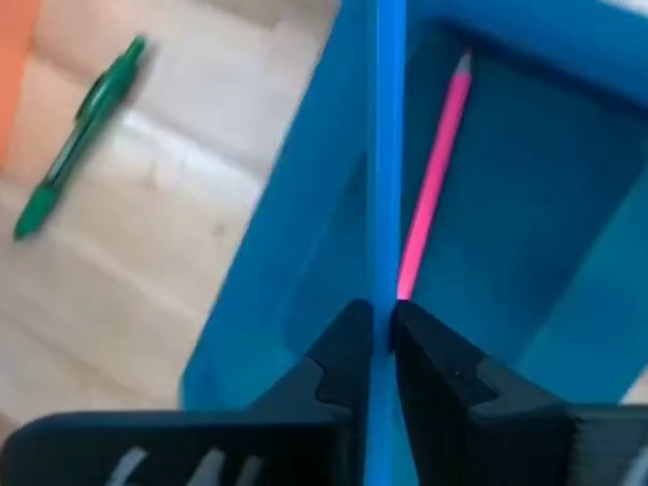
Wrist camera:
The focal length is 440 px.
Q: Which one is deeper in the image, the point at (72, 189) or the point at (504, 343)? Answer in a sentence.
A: The point at (72, 189) is more distant.
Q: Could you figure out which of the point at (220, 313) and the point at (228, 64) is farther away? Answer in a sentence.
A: That would be the point at (228, 64).
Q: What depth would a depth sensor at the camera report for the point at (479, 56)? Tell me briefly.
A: 6.8 inches or so.
